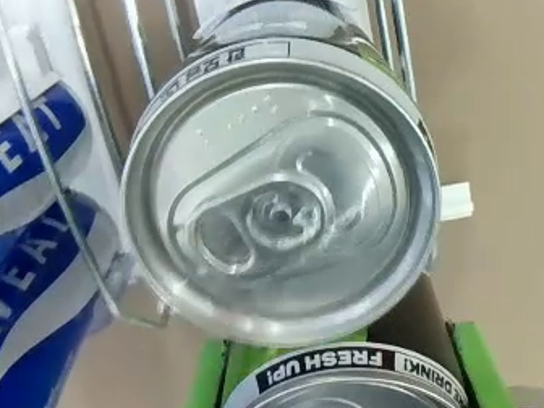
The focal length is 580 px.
- Is the spot at pixel (206, 293) more in the foreground than the spot at pixel (195, 36)?
a) Yes
b) No
- a
- Is the spot at pixel (46, 310) more in the foreground than the spot at pixel (305, 384)?
a) Yes
b) No
- b
- Is the spot at pixel (478, 306) more in the foreground than the spot at pixel (253, 135)?
a) No
b) Yes
- a
- Distance of the spot at pixel (63, 248) from the lens?
a) 70.1 centimeters
b) 127.9 centimeters
c) 21.1 centimeters
d) 38.4 centimeters
- c
